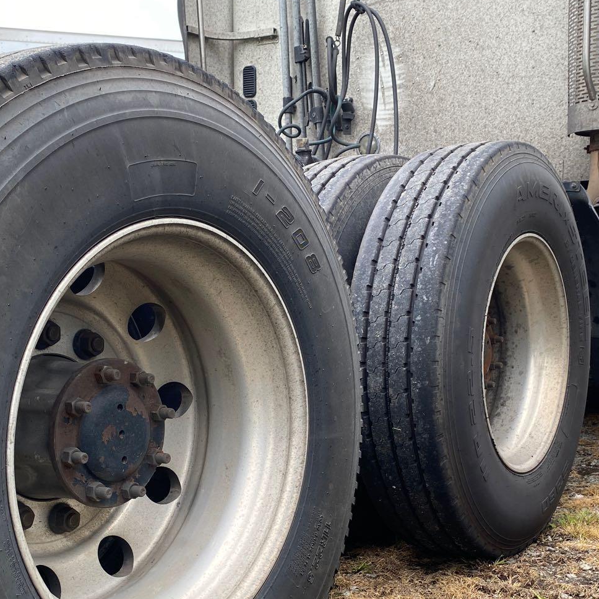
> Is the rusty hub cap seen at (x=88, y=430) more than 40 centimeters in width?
no
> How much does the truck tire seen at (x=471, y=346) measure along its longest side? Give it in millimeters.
close to 869 millimeters
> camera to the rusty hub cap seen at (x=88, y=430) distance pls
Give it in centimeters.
Somewhere near 158 centimeters.
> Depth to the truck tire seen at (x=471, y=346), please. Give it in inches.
Maybe 90 inches.
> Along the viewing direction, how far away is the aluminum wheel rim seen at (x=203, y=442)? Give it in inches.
74 inches.
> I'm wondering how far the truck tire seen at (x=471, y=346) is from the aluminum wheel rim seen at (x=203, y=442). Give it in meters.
approx 0.69 meters
